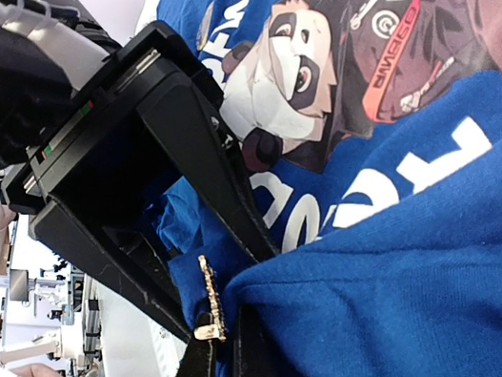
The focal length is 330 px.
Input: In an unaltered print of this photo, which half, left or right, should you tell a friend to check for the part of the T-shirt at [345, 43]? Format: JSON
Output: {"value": "right"}
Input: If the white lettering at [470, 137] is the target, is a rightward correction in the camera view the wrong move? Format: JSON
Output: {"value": "no"}
